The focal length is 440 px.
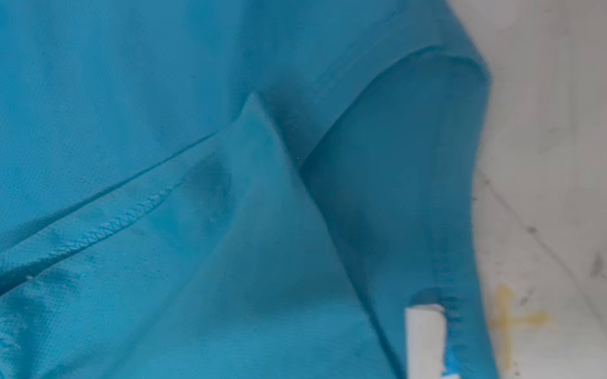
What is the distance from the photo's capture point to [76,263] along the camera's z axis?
16.3 cm

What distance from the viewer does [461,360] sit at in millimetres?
142

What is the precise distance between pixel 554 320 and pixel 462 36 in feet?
0.295

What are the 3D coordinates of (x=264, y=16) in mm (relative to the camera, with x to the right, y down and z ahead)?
(-14, -52, 163)

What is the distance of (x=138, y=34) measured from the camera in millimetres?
167

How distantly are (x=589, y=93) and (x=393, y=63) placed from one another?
0.060 m

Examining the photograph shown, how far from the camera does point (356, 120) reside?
0.512 feet

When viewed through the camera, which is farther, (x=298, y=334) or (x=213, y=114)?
(x=213, y=114)

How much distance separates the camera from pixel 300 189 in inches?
5.91

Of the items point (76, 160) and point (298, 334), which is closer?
point (298, 334)

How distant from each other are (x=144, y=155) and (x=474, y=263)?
0.120 metres

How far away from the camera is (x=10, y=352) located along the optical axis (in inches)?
6.23

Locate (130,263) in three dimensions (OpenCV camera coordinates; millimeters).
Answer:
(-66, 27, 162)

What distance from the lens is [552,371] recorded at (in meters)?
0.144

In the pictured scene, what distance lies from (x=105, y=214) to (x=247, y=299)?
2.55 inches

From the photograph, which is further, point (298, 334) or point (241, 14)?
point (241, 14)

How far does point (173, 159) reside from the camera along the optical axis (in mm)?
163

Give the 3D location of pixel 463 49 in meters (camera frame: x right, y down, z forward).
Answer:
(0.049, -0.038, 0.153)

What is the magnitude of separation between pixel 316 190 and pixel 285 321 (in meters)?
0.044

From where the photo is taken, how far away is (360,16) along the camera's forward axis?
0.518 ft

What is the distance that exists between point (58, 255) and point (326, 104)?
0.375ft
